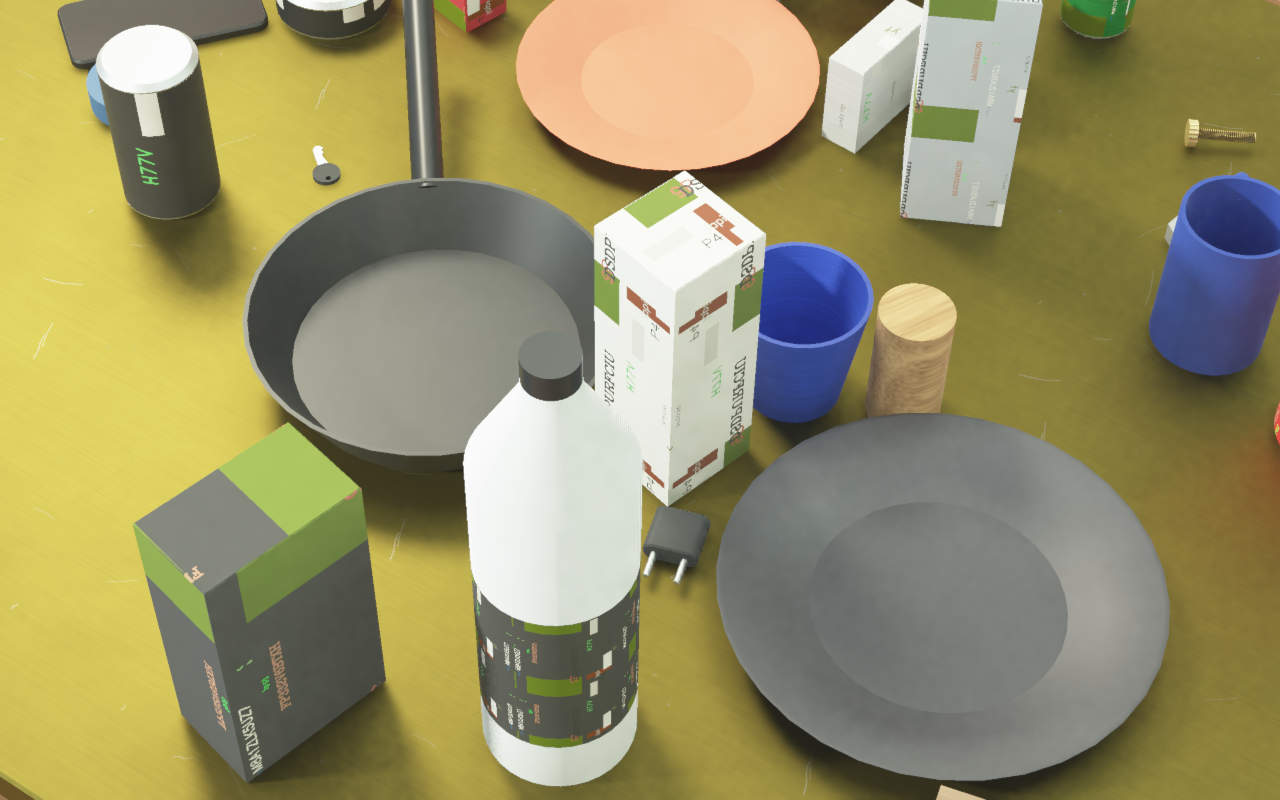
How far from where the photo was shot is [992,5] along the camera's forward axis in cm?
140.9

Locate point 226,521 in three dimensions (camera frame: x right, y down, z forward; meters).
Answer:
(-0.210, 0.062, 1.153)

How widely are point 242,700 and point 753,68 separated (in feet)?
2.19

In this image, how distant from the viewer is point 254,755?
4.091 ft

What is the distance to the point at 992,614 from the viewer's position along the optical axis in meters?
1.34

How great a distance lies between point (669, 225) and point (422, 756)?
329 millimetres

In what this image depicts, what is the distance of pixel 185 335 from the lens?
1.48 metres

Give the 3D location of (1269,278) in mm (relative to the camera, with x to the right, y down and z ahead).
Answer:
(390, -75, 1403)

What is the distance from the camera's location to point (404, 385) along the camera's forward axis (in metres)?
1.45

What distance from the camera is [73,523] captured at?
137.6 centimetres

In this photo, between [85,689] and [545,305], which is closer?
[85,689]

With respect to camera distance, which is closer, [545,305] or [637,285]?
[637,285]

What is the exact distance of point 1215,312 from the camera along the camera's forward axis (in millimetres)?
1423

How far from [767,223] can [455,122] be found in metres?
0.24

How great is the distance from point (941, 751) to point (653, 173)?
0.50 m

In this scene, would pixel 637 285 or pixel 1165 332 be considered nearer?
pixel 637 285

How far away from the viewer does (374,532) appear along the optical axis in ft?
4.51
